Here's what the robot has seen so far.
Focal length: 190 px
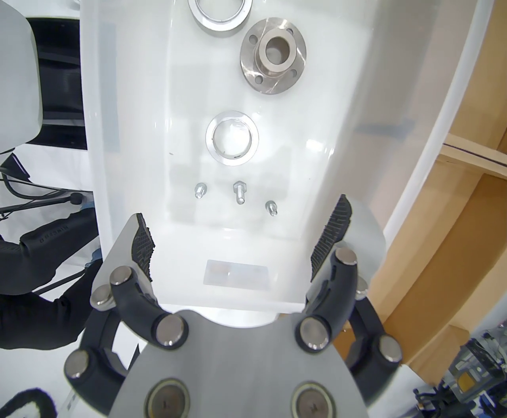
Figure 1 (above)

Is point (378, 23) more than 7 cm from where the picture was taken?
yes
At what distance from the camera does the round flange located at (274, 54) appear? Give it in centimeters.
14.9 cm
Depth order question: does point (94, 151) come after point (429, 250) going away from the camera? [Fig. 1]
no
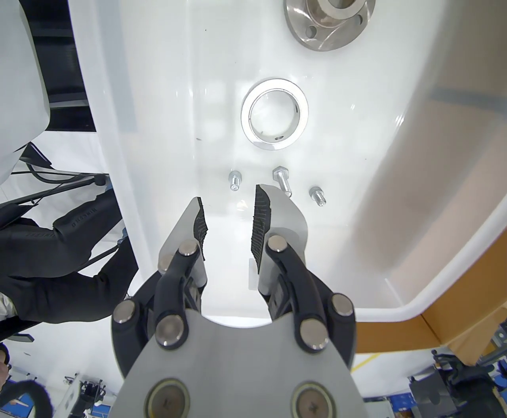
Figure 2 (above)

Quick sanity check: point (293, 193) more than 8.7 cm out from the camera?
yes
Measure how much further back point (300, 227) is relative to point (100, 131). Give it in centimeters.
2.9 cm
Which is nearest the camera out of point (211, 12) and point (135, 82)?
point (211, 12)
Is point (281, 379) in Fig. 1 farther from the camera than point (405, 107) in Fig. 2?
no
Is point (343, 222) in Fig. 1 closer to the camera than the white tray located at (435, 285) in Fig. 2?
yes
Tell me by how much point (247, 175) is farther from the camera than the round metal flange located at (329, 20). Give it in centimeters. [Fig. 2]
8.1 cm
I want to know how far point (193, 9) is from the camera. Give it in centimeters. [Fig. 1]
13.9 cm
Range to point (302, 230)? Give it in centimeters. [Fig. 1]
23.2 cm
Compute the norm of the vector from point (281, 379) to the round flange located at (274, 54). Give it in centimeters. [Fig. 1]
19.5 cm
